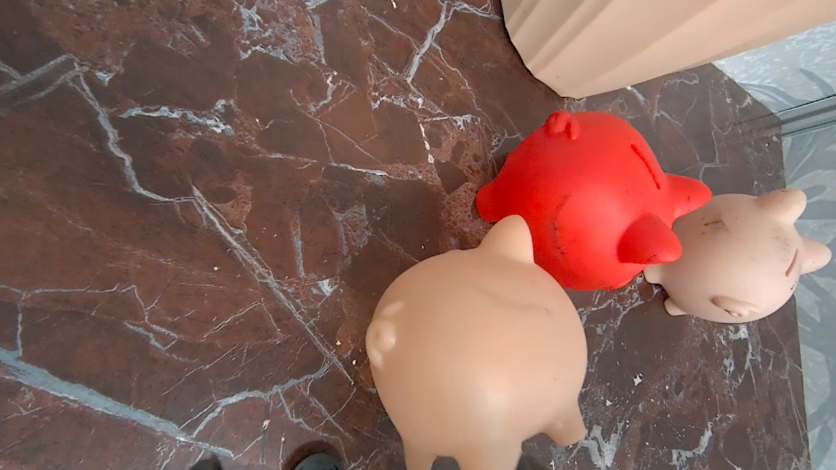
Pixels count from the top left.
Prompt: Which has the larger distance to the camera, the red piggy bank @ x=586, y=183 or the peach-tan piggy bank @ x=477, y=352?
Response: the red piggy bank

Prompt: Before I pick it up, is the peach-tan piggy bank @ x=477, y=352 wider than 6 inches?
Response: no

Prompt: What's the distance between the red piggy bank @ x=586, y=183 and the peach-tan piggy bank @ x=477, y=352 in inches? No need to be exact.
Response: 5 inches

